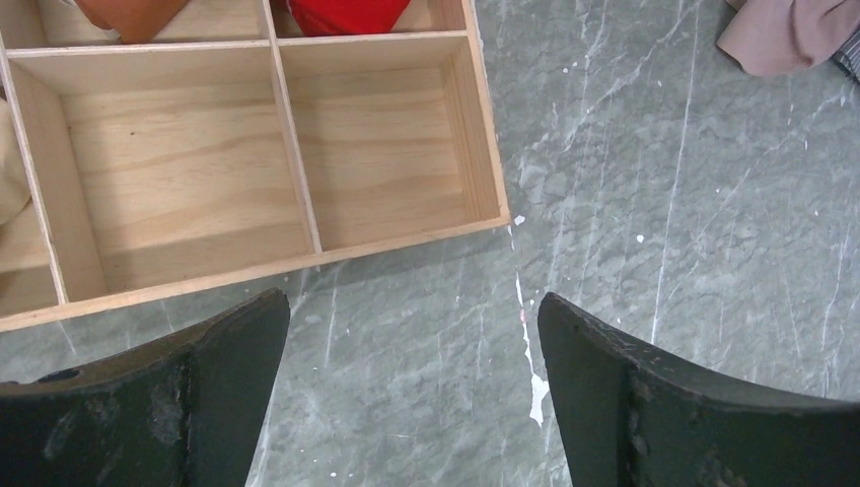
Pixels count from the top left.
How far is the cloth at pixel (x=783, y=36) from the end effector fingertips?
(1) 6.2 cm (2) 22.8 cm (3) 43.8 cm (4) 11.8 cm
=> 3
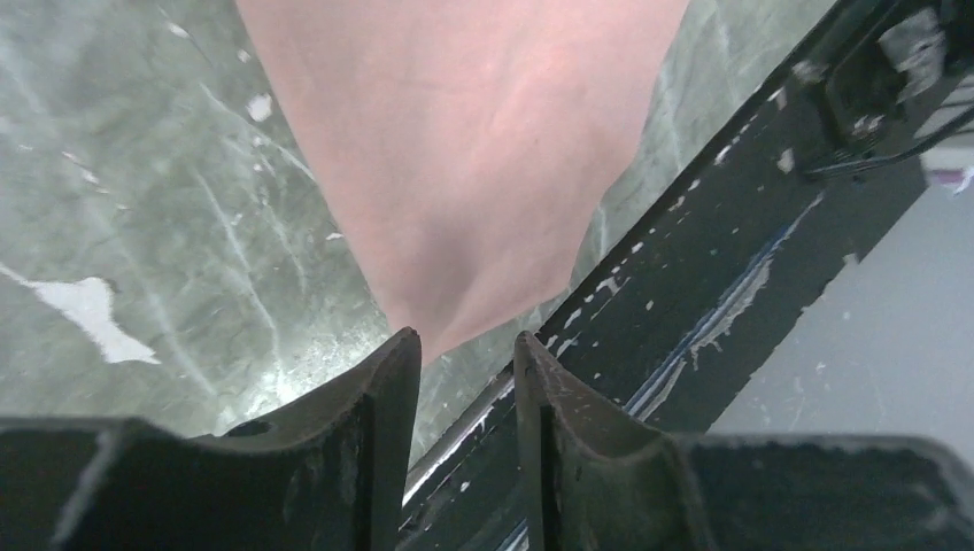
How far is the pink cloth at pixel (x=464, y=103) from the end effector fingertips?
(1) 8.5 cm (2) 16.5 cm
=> 1
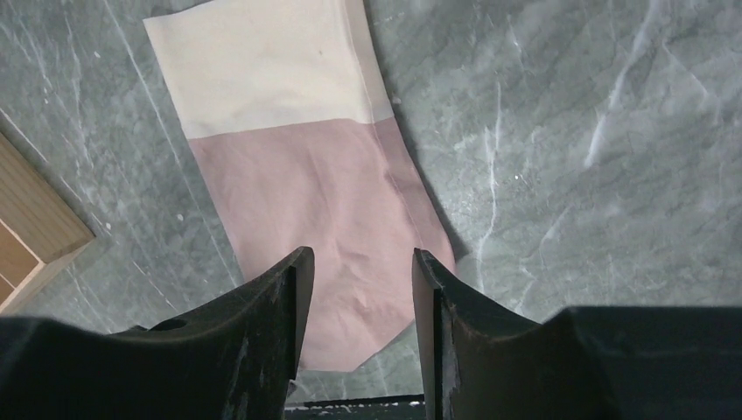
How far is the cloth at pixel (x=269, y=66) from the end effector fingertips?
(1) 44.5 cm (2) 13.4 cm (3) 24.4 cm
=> 2
